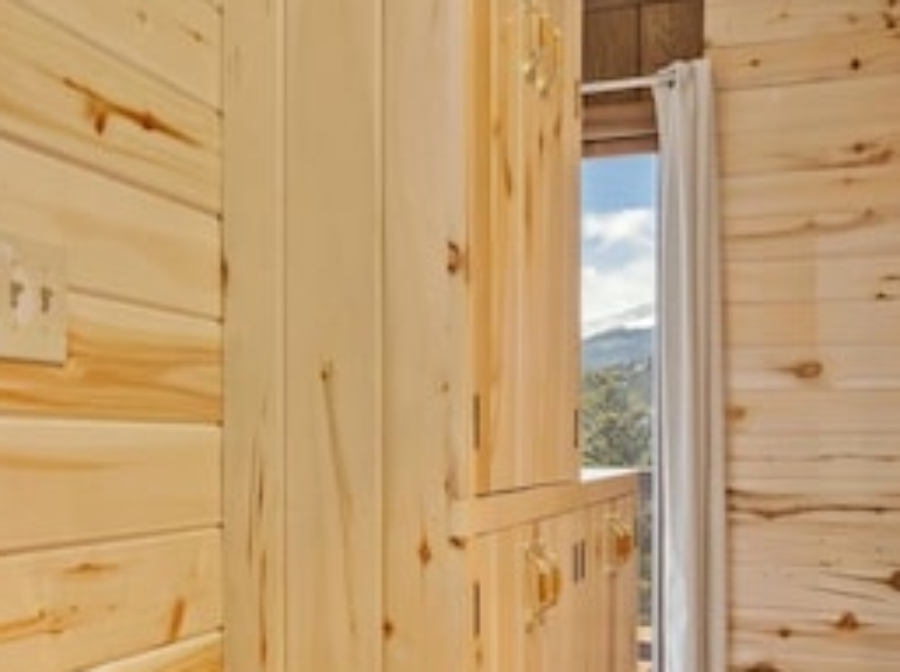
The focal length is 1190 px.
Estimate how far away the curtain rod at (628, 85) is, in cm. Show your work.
Endpoints: (580, 93), (675, 78)
Physical span ≈ 31.0 cm
Span in the image = sqrt((675 - 580)^2 + (93 - 78)^2) = 96 px
Depth = focal length * physical span / span in the image = 1190 * 31.0 / 96 = 384.3 cm
